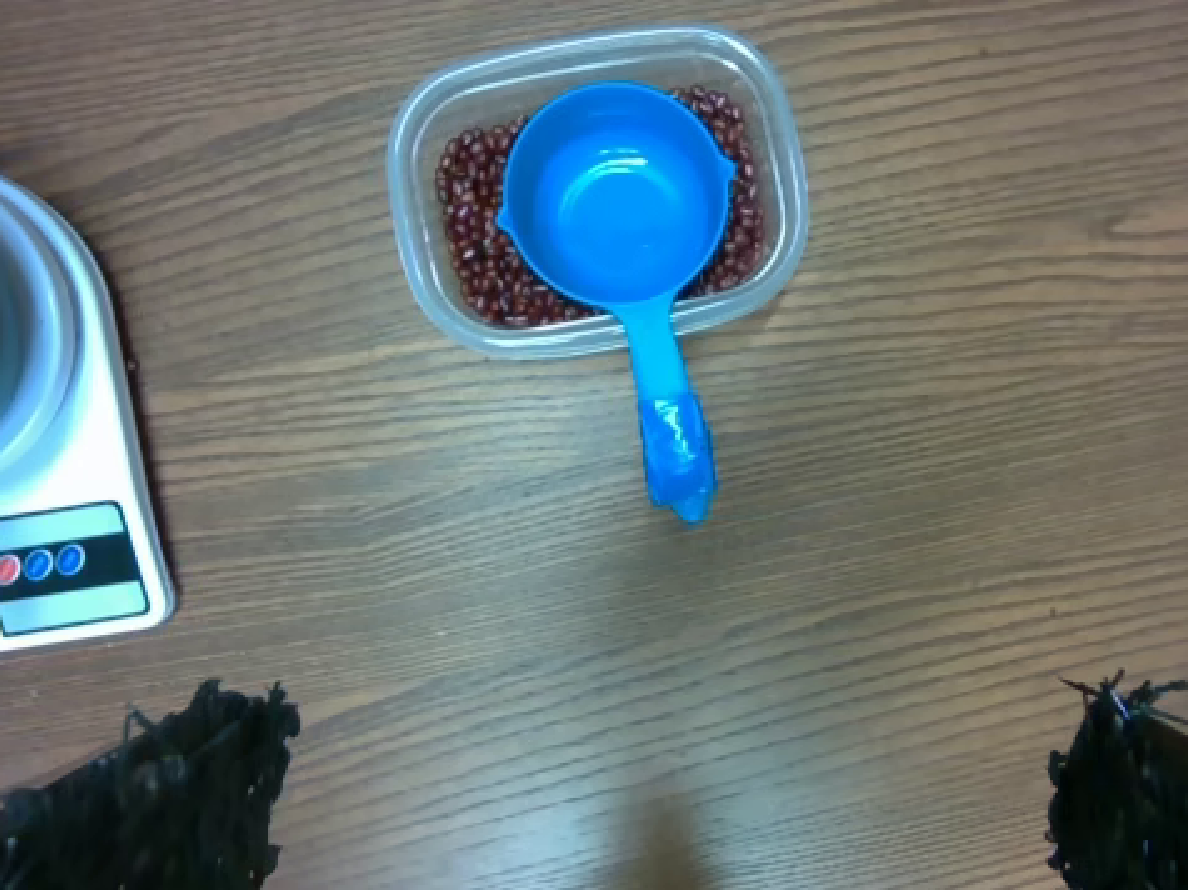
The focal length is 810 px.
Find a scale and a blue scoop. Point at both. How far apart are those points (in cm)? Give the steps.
Scale: at (23, 541), depth ≈ 36.2 cm
Blue scoop: at (619, 173), depth ≈ 35.1 cm
Gap across the image ≈ 31.4 cm
Depth gap = 36.2 − 35.1 = 1.1 cm
Distance = √(gap across the image² + depth gap²) = √(31.4² + 1.1²) = 31.4 cm
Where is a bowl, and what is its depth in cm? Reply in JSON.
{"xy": [491, 88], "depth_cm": 31.8}
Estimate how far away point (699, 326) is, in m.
0.33
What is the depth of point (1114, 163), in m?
0.39
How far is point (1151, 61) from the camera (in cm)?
39.2
